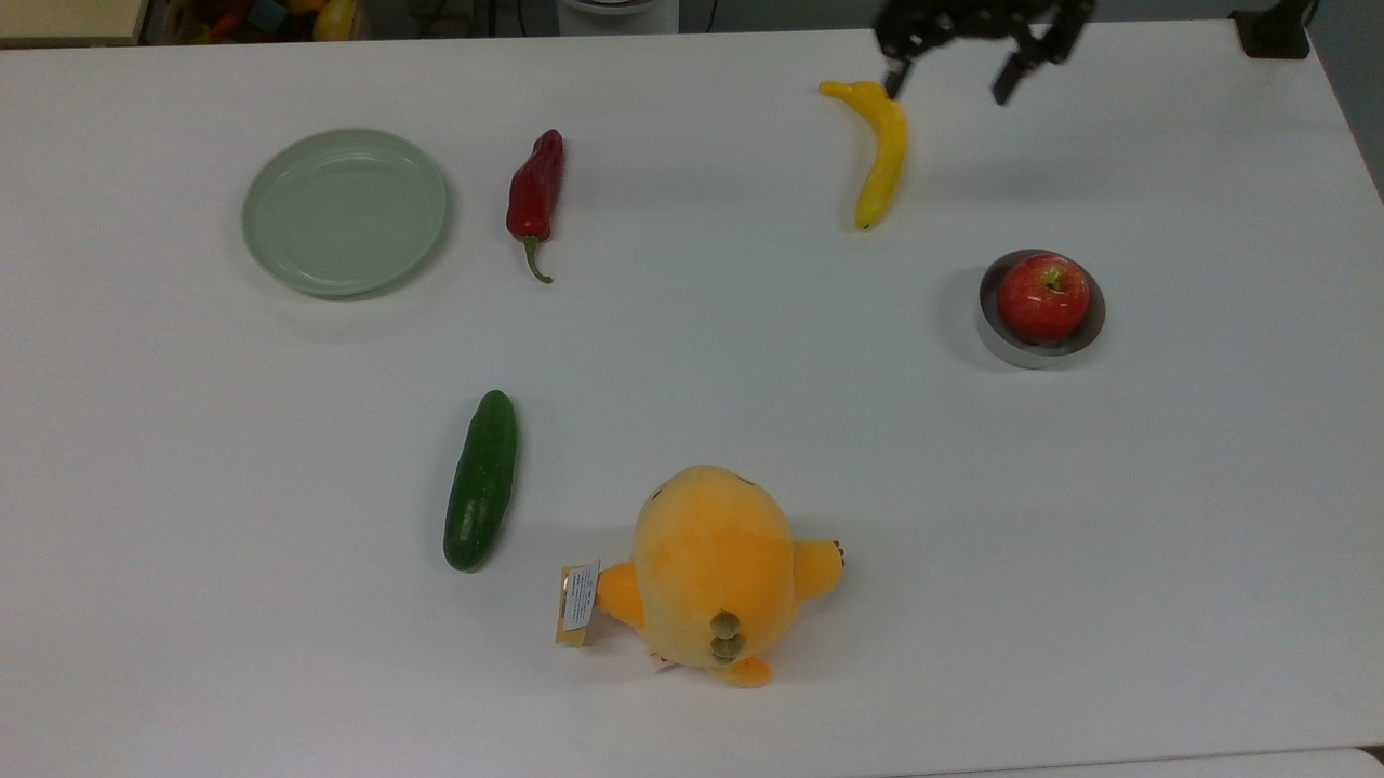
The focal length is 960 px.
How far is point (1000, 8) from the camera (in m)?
0.678
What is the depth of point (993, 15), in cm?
68.2
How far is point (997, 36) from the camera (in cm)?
70.0
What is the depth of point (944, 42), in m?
0.691
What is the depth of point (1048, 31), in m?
0.726
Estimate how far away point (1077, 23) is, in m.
0.698
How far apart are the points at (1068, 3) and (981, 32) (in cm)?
6.5
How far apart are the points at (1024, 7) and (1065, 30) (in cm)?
4.5
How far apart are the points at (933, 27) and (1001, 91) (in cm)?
10.0
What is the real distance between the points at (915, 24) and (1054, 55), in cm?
11.1
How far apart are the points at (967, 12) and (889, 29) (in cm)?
5.4
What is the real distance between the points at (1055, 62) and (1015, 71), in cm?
2.9
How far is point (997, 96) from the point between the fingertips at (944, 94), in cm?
4.3
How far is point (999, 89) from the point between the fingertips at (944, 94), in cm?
4.4
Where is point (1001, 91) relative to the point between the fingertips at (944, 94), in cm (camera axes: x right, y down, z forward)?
4.5, -0.2, -0.1
